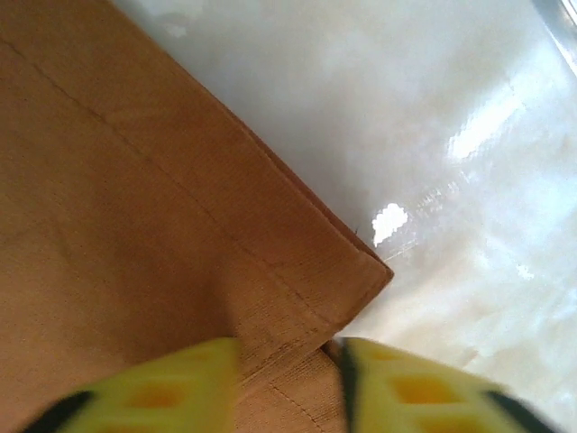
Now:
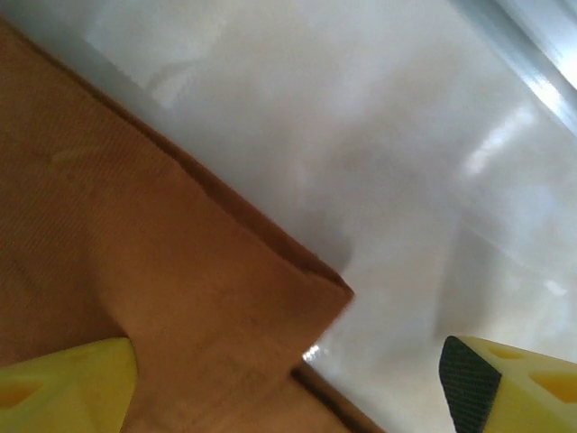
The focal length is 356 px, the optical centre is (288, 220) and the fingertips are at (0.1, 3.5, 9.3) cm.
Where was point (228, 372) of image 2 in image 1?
[263, 343]
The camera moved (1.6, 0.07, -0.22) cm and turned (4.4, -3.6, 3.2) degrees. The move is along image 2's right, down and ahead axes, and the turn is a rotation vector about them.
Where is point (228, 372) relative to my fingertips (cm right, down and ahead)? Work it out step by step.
Match in image 1: (263, 343)
Lens distortion: small
Corrected for the turn = (263, 343) rotated by (-4.4, 3.6, -3.2) degrees = (293, 375)
Shift in x = 293 − 228 = 65 px
Pixels from centre = 293 − 288 = 5 px
Depth = (focal length × move right − pixels from centre × move ahead) / shift = (356 × 1.6 − 5 × (-0.22)) / 65 = (569.6 − (-1.1)) / 65 = 570.7 / 65 = 8.8 cm
Right of the camera = (x − centre x) × depth / focal length = (228 − 288) × 8.8 / 356 = -1.5 cm
Down from the camera = (y − centre y) × depth / focal length = (372 − 220) × 8.8 / 356 = 3.8 cm
Offset = (right, down, depth) − fingertips = (-1.5, 3.8, 8.8) − (0.1, 3.5, 9.3) = (-1.6, 0.3, -0.5) cm
Between the fingers? yes
